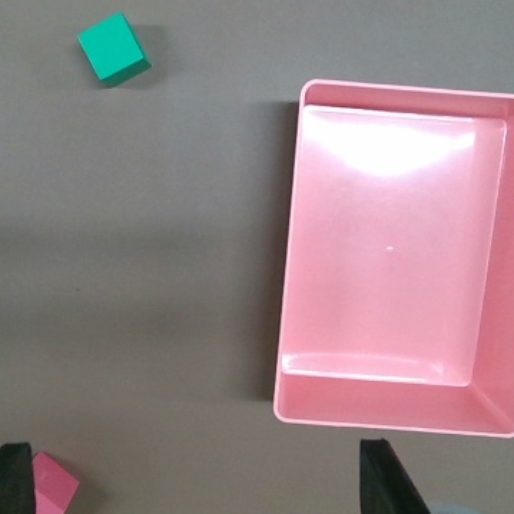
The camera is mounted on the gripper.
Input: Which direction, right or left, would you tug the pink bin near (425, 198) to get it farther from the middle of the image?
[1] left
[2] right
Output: 2
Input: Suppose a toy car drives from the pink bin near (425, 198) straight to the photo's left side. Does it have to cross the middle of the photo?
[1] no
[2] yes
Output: 2
